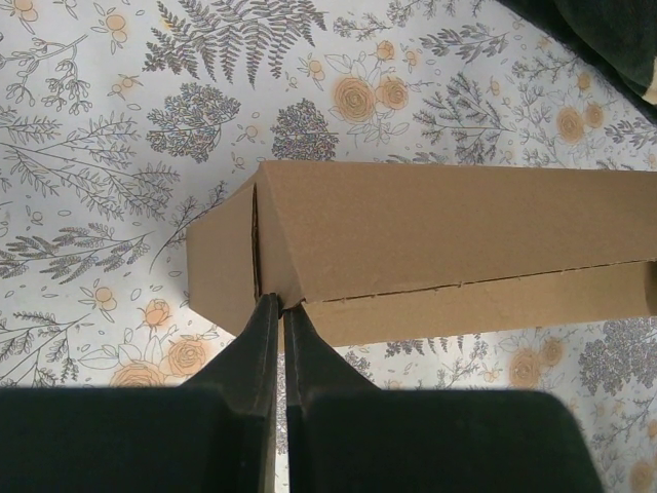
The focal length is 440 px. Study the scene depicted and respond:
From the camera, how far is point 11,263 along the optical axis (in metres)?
0.270

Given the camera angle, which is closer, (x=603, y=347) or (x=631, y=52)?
(x=631, y=52)

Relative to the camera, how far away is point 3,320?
0.267m

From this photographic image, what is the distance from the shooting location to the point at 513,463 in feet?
0.103

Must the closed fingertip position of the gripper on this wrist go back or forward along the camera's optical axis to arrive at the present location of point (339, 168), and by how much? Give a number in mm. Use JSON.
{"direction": "forward", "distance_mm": 19}

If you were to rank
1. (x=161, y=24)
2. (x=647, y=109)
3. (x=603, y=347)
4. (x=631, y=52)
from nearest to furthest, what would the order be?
(x=161, y=24)
(x=631, y=52)
(x=603, y=347)
(x=647, y=109)

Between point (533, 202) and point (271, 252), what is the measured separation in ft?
0.385

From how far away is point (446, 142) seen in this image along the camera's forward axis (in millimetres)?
424

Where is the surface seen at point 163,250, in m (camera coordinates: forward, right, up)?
(0.312, -0.120, -0.003)

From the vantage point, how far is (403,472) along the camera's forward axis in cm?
3.0

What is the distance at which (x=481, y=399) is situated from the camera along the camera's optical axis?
34 millimetres

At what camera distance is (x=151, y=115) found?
0.311 metres

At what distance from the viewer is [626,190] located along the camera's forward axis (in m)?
0.228

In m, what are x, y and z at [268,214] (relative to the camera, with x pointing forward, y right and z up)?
(0.151, -0.021, 0.011)

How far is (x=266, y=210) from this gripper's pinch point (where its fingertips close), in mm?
34

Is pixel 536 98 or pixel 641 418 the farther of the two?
pixel 641 418

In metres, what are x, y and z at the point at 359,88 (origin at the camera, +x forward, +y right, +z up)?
(0.387, 0.026, 0.136)

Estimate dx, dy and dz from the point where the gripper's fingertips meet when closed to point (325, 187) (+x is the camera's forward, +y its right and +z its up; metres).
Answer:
(0.010, 0.014, 0.041)

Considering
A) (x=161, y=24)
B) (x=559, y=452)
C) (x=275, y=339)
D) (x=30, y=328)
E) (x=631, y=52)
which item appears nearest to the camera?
(x=559, y=452)

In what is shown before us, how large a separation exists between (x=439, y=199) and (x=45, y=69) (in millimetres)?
278

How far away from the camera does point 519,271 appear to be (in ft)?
0.532

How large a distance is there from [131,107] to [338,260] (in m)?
0.245

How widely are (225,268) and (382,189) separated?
8.7 cm

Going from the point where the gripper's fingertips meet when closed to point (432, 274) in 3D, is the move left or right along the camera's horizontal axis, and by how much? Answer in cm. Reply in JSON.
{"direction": "right", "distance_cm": 4.9}

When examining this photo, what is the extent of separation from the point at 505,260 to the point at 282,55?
27.0 centimetres

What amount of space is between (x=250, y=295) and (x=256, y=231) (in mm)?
25

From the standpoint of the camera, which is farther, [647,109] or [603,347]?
[647,109]
